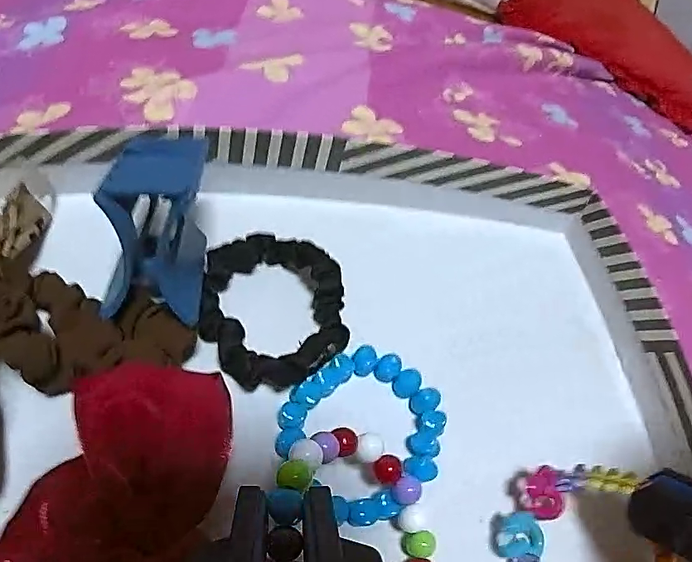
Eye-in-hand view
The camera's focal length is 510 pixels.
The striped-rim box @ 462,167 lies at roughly 0.240 metres from the camera.
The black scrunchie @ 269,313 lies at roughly 0.193 metres from the camera.
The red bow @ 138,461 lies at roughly 0.121 metres from the camera.
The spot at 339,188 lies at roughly 0.238 metres from the camera.
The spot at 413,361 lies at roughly 0.196 metres from the camera.
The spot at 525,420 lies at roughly 0.193 metres from the camera.
